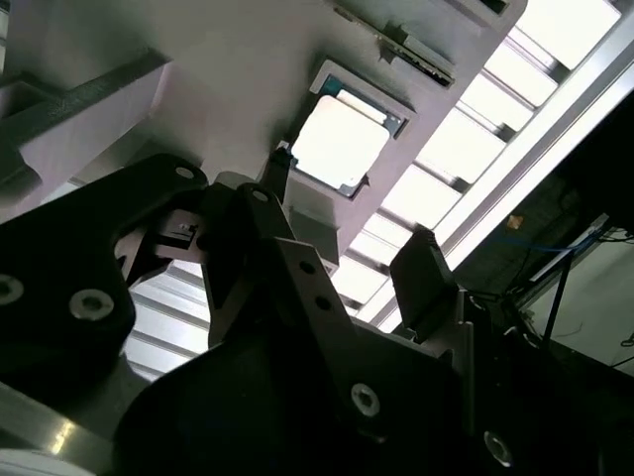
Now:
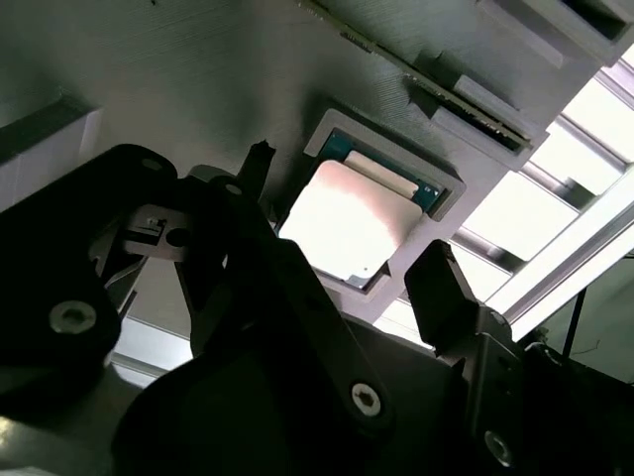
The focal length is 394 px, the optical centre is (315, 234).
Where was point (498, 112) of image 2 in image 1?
[434, 60]
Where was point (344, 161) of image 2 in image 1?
[336, 96]
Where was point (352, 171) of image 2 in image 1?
[341, 103]
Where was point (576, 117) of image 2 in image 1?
[496, 71]
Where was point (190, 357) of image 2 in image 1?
hidden
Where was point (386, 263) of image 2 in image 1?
[366, 175]
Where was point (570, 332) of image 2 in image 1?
[551, 312]
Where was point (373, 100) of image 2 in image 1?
[356, 56]
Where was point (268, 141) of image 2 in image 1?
[285, 85]
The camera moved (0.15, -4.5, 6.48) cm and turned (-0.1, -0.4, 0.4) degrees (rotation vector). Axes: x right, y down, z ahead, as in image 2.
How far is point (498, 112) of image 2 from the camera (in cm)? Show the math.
In image 1: (434, 60)
Lens distortion: small
Corrected for the turn = (434, 60) rotated by (0.1, 0.4, -0.4) degrees = (436, 58)
Parallax in x = 436 - 498 = -62 px
Pixels from centre = 436 - 315 = 121 px
Depth = (focal length * move right - pixels from centre * move ahead) / parallax = (394 * 0.15 - 121 * 6.48) / (-62) = (59.1 - 784.08) / (-62) = -724.98 / (-62) = 11.7 cm
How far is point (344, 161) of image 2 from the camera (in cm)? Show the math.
In image 1: (336, 96)
Lens distortion: small
Corrected for the turn = (336, 96) rotated by (0.1, 0.4, -0.4) degrees = (338, 95)
Parallax in y = 95 - 161 = -66 px
Pixels from centre = 95 - 234 = -139 px
Depth = (focal length * move down - pixels from centre * move ahead) / parallax = (394 * (-4.5) - (-139) * 6.48) / (-66) = (-1773 - (-900.72)) / (-66) = -872.28 / (-66) = 13.2 cm
